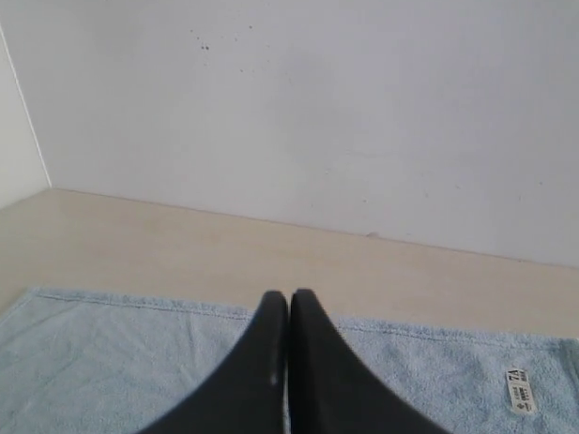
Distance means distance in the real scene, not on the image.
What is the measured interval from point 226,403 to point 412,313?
1.876 ft

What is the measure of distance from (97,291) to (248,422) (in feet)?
2.35

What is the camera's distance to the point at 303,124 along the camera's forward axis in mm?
762

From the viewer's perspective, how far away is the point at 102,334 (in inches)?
24.48

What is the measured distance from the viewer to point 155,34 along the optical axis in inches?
32.01

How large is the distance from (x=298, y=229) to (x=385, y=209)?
6.61 inches

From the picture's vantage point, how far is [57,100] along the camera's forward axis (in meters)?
1.01

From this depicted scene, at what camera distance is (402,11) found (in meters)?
0.61

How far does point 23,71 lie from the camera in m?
1.01

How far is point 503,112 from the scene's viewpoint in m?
0.61

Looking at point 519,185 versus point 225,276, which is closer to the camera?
point 519,185

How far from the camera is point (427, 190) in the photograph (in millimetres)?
716

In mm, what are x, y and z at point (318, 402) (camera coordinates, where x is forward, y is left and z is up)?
(71, -4, -28)

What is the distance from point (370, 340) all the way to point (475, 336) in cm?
12.3

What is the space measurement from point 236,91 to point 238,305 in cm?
36.8

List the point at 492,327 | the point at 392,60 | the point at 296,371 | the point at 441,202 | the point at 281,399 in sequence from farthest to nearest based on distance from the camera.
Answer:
the point at 441,202
the point at 392,60
the point at 492,327
the point at 296,371
the point at 281,399

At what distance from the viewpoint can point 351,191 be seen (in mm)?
779

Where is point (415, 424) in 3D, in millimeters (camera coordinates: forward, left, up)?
(65, -17, -28)

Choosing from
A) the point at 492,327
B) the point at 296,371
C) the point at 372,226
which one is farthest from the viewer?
the point at 372,226

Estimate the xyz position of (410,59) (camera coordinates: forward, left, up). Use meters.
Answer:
(0.638, -0.168, 0.219)

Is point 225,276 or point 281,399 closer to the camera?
point 281,399

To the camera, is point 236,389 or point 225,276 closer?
point 236,389

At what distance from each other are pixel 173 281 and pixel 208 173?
0.26 m
